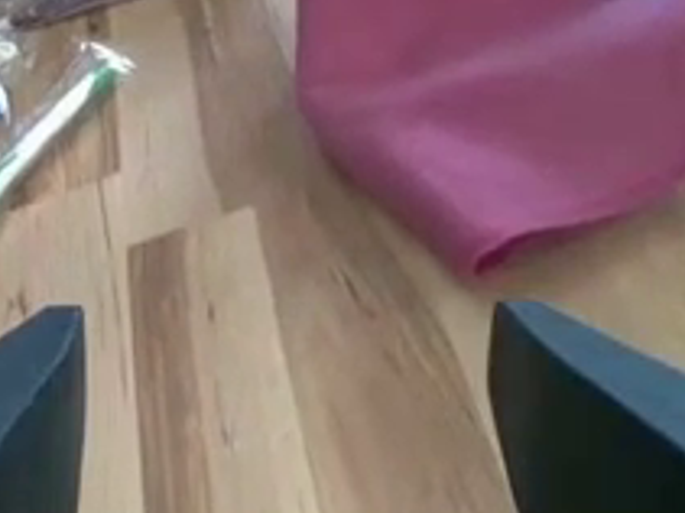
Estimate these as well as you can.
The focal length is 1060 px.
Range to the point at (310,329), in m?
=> 0.30 m
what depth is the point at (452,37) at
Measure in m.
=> 0.35 m
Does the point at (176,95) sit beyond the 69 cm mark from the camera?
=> no
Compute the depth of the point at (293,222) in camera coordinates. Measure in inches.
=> 13 in
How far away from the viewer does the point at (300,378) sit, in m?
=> 0.29 m
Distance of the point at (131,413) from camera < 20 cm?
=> no
